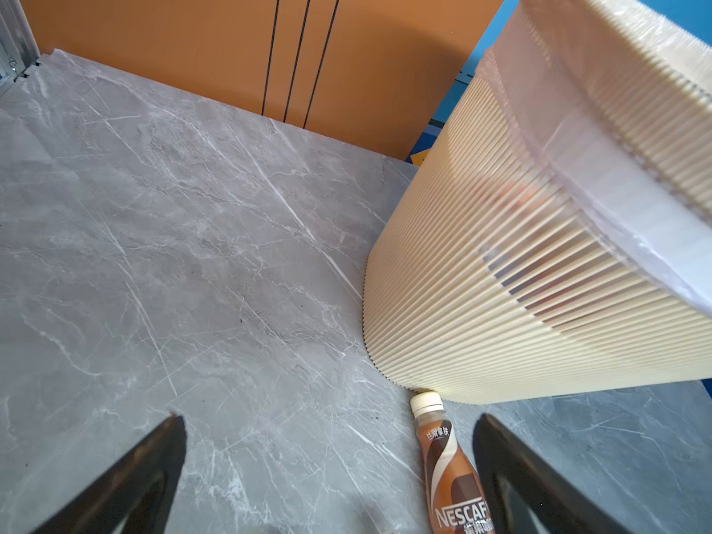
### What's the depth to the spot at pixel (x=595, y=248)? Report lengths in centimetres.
14.5

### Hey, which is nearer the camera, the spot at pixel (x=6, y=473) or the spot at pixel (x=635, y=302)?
spot at pixel (x=635, y=302)

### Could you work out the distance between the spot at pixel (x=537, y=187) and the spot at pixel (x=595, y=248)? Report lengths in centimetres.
3.6

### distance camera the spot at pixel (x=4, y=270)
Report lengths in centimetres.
24.8

